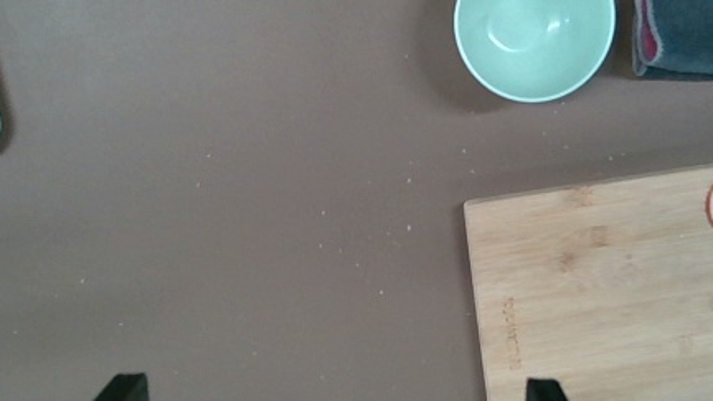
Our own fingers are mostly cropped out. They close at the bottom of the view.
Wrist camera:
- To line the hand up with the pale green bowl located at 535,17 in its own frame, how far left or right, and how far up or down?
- 13.4 cm right, 13.4 cm up.
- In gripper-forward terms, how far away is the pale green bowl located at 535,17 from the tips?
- 36.0 cm.
